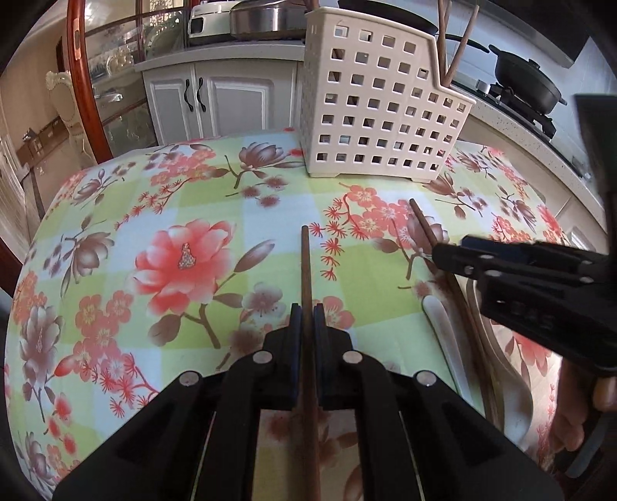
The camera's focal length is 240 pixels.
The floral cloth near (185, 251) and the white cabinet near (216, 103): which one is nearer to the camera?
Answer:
Looks like the floral cloth.
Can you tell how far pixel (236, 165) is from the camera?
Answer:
About 8.3 inches.
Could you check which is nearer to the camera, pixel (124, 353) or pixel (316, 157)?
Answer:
That would be pixel (124, 353).
